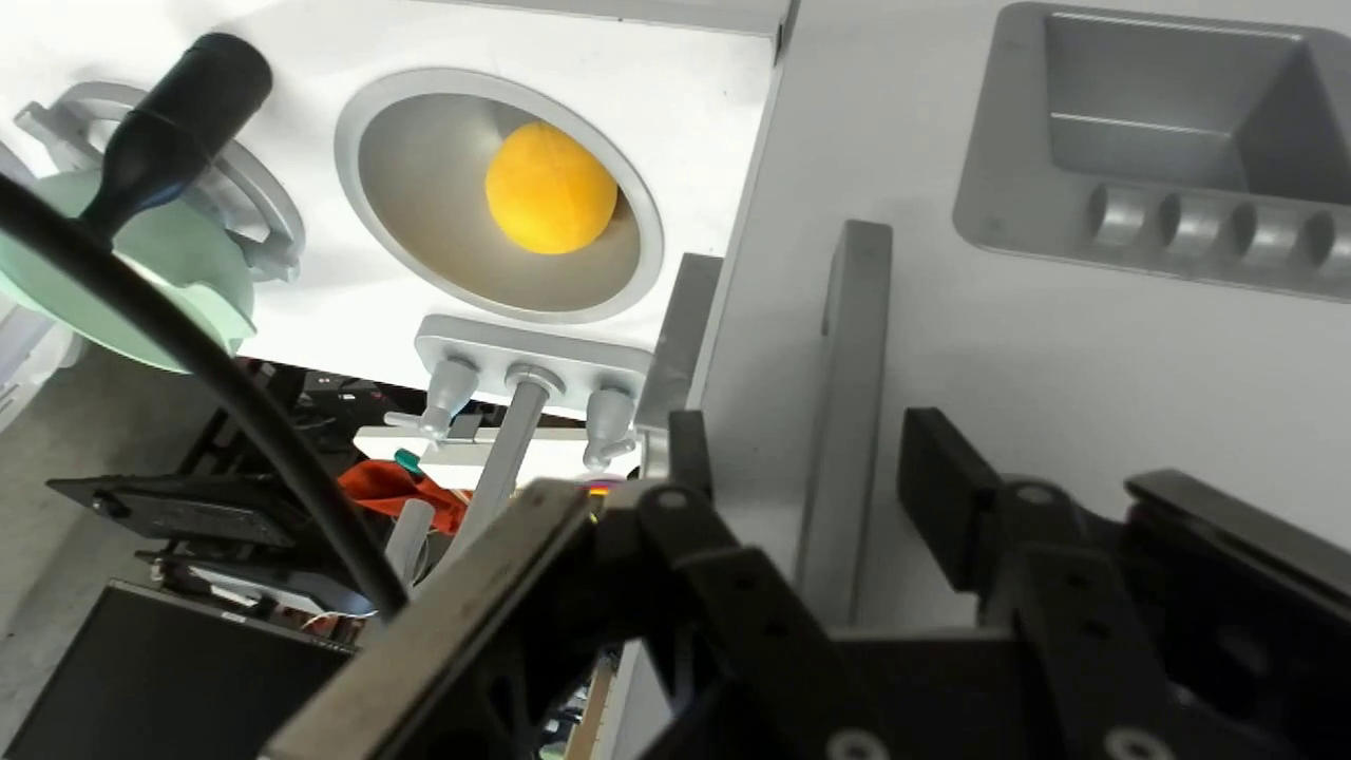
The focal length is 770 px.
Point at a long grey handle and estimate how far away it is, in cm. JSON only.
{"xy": [850, 401], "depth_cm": 17.2}
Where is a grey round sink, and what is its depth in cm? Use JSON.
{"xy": [422, 190], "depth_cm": 39.8}
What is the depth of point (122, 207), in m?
0.292
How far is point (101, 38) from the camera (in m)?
0.344
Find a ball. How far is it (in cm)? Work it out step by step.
Pixel: (551, 188)
Edges: (493, 158), (605, 230)
Apparent size = sqrt((605 - 493)^2 + (230 - 158)^2) = 133 px
Actual size: about 6.4 cm
Distance = focal length * actual size / apparent size = 770 * 6.4 / 133 = 37.1 cm
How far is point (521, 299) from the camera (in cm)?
43.4
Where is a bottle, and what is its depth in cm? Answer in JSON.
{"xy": [191, 117], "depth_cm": 30.8}
